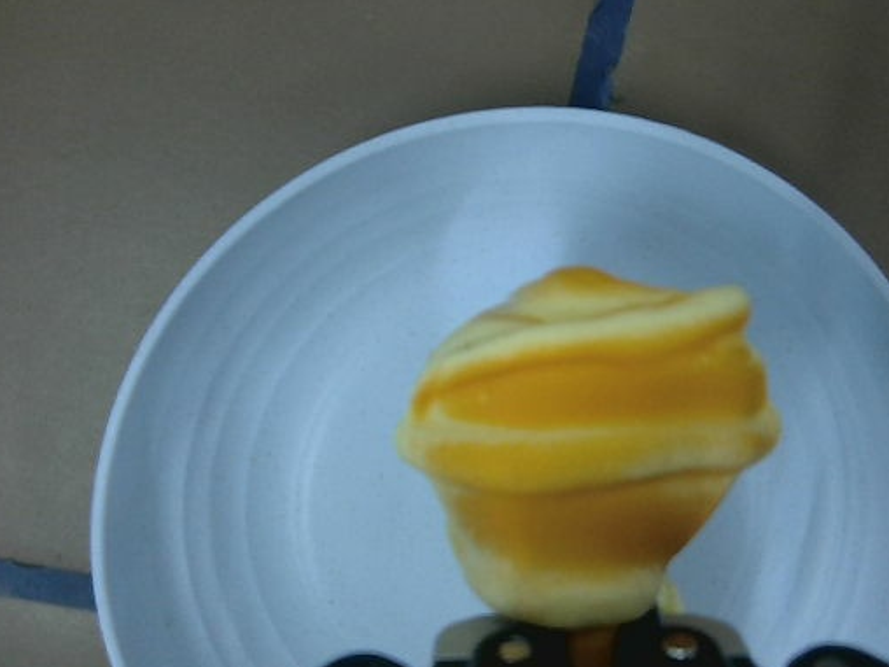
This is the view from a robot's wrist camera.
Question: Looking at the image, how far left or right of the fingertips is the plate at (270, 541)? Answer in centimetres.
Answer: 7.4 cm left

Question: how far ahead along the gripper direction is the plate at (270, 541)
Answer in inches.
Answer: 1.7 in

